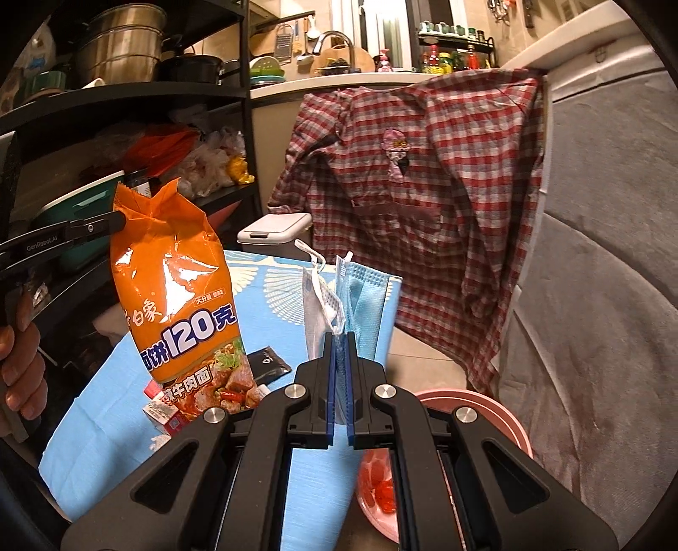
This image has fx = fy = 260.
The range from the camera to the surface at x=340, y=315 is thirteen centimetres.
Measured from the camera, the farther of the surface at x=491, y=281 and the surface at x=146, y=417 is the surface at x=491, y=281.
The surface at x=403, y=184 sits sixty-seven centimetres from the camera.
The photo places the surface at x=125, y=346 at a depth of thirty-six centimetres.
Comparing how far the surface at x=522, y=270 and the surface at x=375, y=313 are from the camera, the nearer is the surface at x=375, y=313.
